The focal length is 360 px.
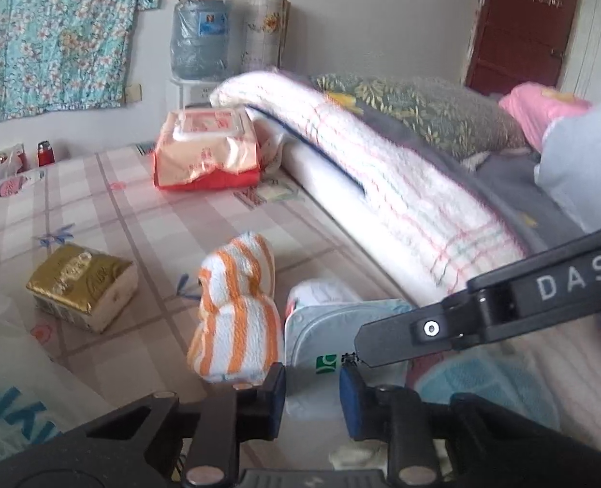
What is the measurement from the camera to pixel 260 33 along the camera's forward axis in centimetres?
150.4

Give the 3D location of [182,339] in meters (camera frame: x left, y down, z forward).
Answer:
(0.076, 0.060, 0.218)

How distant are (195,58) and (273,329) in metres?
1.525

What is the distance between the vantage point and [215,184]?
1.223 ft

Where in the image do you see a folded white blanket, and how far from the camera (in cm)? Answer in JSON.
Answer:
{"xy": [406, 189], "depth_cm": 30.4}

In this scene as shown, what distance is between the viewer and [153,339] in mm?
215

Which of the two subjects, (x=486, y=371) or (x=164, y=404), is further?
(x=486, y=371)

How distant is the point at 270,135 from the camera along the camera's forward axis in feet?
1.438

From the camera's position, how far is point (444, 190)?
0.301 meters

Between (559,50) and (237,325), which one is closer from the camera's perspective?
(237,325)

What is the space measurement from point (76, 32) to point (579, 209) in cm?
179.5

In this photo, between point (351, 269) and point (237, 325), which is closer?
point (237, 325)

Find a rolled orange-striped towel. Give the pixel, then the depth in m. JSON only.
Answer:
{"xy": [236, 324], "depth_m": 0.183}

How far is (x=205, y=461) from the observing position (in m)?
0.061

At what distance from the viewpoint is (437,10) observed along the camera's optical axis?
78.95 inches

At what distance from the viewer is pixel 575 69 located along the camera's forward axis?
1690 mm

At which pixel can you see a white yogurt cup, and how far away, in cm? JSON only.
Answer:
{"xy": [324, 324], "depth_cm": 13.9}

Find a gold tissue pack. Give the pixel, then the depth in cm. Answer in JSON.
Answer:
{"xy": [81, 285], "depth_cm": 21.2}

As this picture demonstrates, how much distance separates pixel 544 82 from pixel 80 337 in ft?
9.129

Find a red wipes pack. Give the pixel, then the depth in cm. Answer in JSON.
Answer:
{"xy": [205, 150], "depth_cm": 35.9}

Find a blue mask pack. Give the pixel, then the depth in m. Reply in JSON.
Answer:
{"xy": [482, 381], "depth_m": 0.165}

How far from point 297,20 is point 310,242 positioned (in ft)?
5.898

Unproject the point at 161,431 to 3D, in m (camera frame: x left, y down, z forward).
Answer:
(0.034, 0.043, 0.073)
